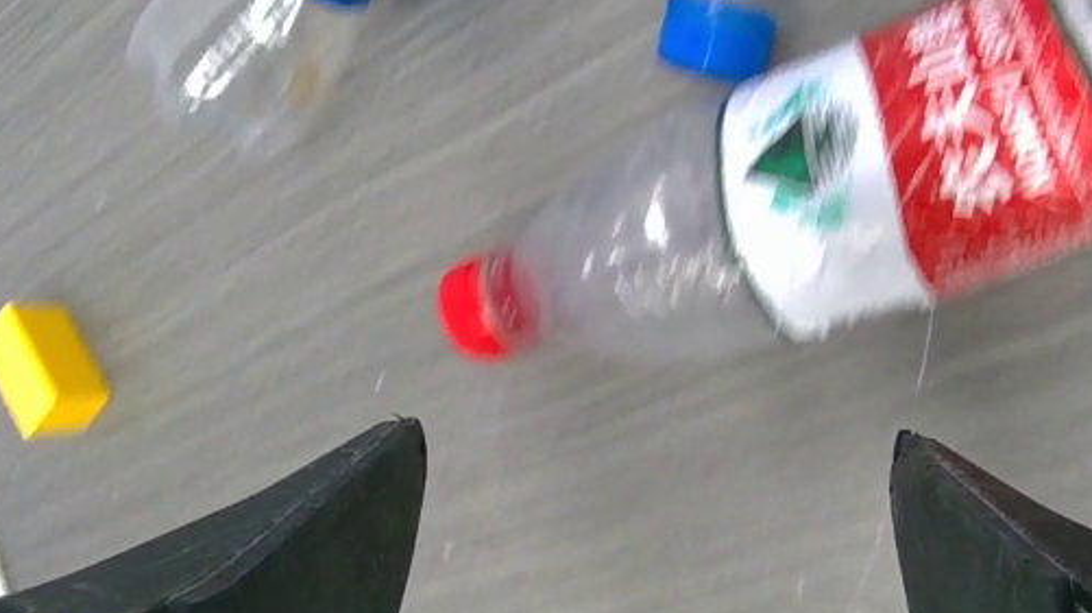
Which way in the image should the bottle at pixel <968, 142> be dragged so it ends up nearer the blue cap at pixel <713, 33>, left or right?
left
From the camera's spot, on which side of the blue cap at pixel <713, 33> should I tell someone to look for the bottle at pixel <968, 142>, left or right?
right
Sorting the bottle at pixel <968, 142> and the blue cap at pixel <713, 33> by pixel row counted from the top, largest first, which ends up first in the list: the blue cap at pixel <713, 33> or the bottle at pixel <968, 142>?
the bottle
If the picture were mirrored top-to-bottom, would the red cap at pixel <469, 321> then sit nearer the bottom edge than the blue cap at pixel <713, 33>?
no
